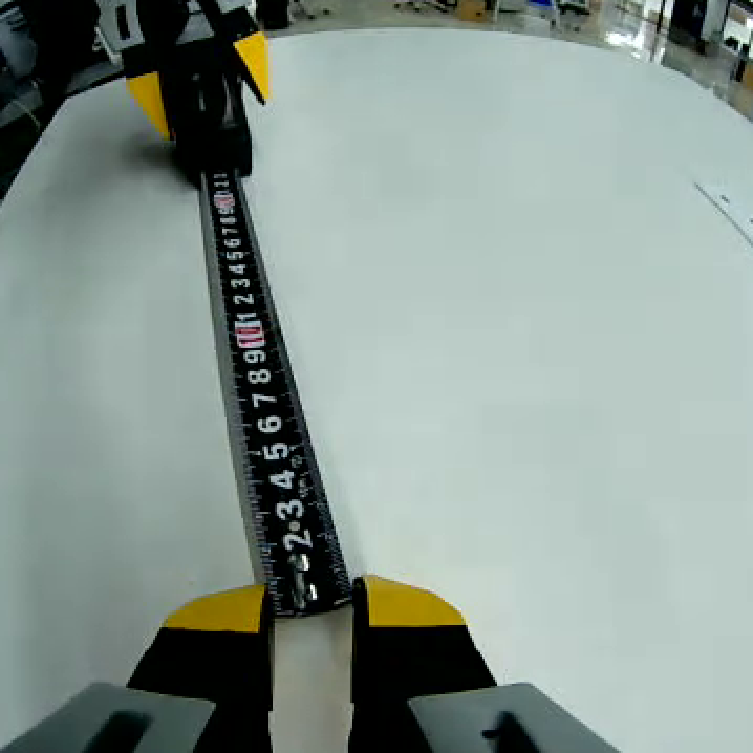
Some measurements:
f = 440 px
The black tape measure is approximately 25 mm in width.
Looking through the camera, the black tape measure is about 128 mm away.
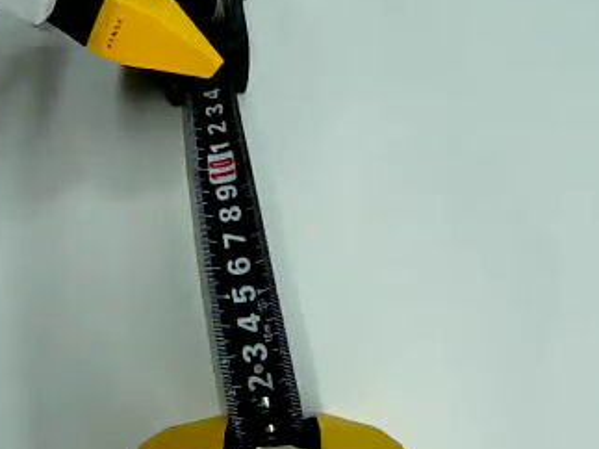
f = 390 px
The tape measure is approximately 21 mm in width.
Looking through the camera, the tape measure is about 111 mm away.
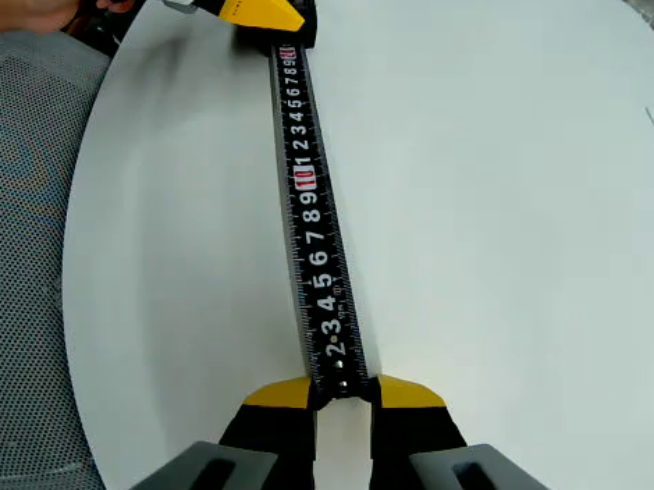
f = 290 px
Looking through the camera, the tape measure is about 118 mm away.
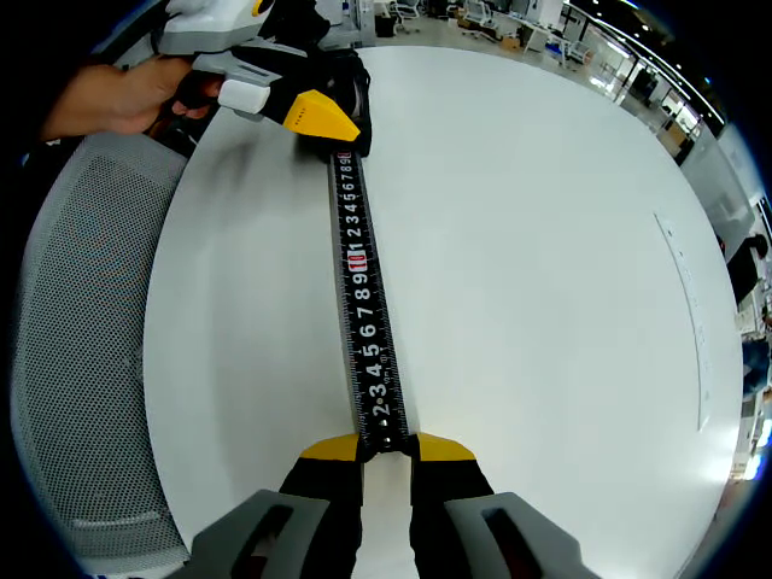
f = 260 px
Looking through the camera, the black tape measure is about 115 mm away.
